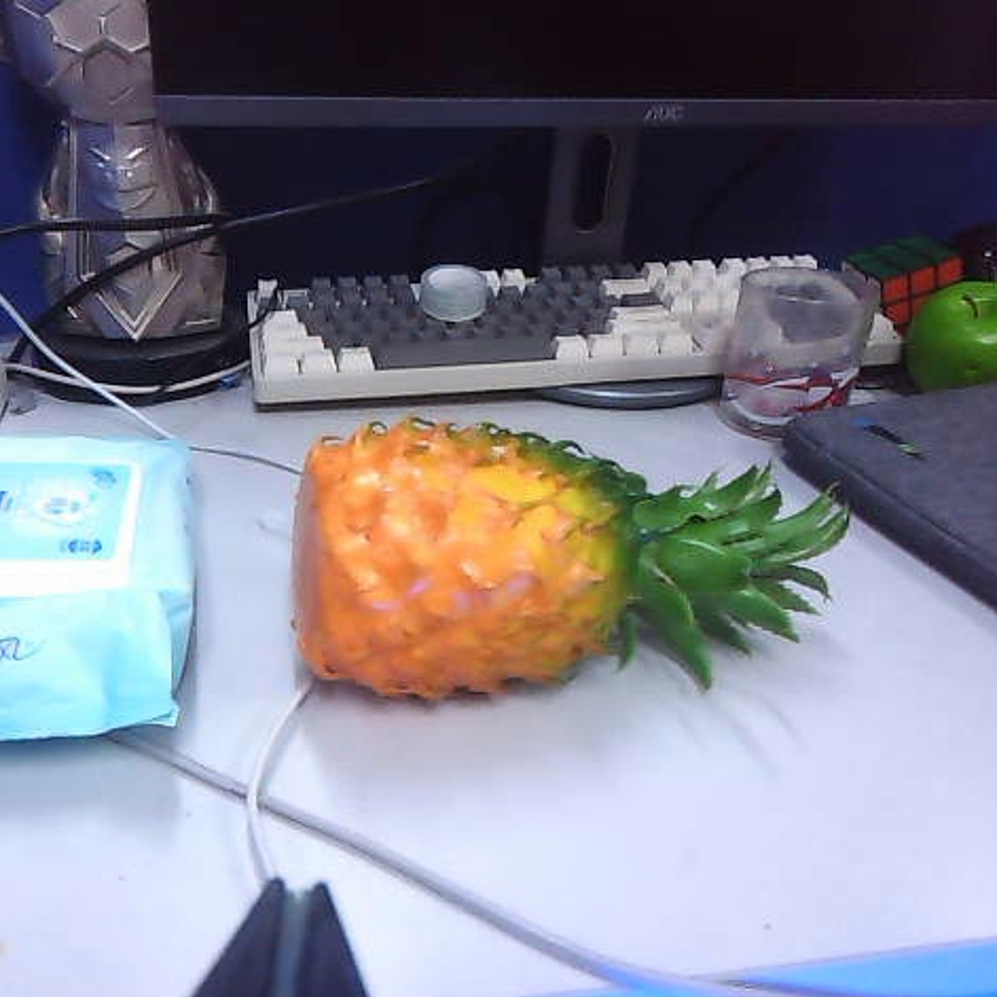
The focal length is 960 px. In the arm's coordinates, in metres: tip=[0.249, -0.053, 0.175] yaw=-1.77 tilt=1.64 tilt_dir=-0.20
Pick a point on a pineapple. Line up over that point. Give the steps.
Pineapple: at (468, 555)
Spot straight below the gripper: below the picture
Offset right in the picture: about 0.031 m
Offset up in the picture: about 0.214 m
Picture right, in the arm's axes = (cos(yaw), sin(yaw)) = (cos(-1.77), sin(-1.77)) = (-0.198, -0.980)
Picture up, in the arm's axes = (-sin(yaw), cos(yaw)) = (0.980, -0.198)
Move = offset right * picture right + offset up * picture up = 0.031 * (-0.198, -0.980) + 0.214 * (0.980, -0.198) = (0.204, -0.073) m
New position = tip + move = (0.249, -0.053) + (0.204, -0.073) = (0.453, -0.126) m
Length of the move = sqrt(0.204^2 + (-0.073)^2) = 0.217 m
Lined up before moving (within 0.02 m)? 0.217 >= 0.02, so no
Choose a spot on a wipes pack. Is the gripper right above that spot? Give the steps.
Wipes pack: at (9, 595)
Spot straight below the gripper: below the picture
Offset right in the picture: about -0.128 m
Offset up in the picture: about 0.222 m
Picture right, in the arm's axes = (cos(yaw), sin(yaw)) = (cos(-1.77), sin(-1.77)) = (-0.198, -0.980)
Picture up, in the arm's axes = (-sin(yaw), cos(yaw)) = (0.980, -0.198)
Move = offset right * picture right + offset up * picture up = -0.128 * (-0.198, -0.980) + 0.222 * (0.980, -0.198) = (0.243, 0.081) m
New position = tip + move = (0.249, -0.053) + (0.243, 0.081) = (0.492, 0.028) m
Length of the move = sqrt(0.243^2 + 0.081^2) = 0.256 m
Lined up (within 0.02 m)? 0.256 >= 0.02, so no
